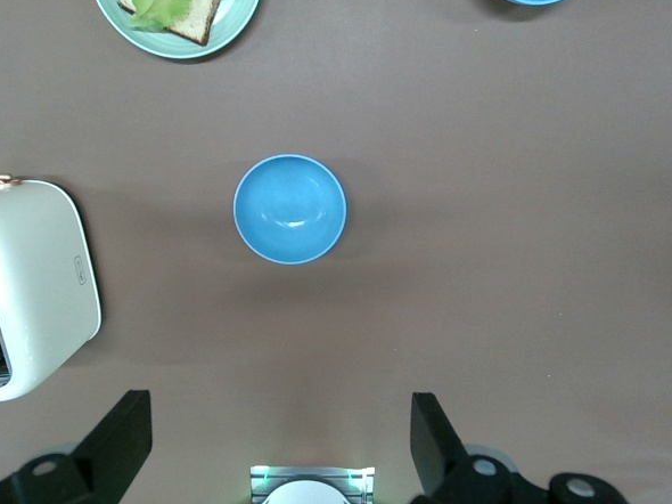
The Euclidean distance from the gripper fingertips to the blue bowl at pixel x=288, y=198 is 41.1 centimeters.
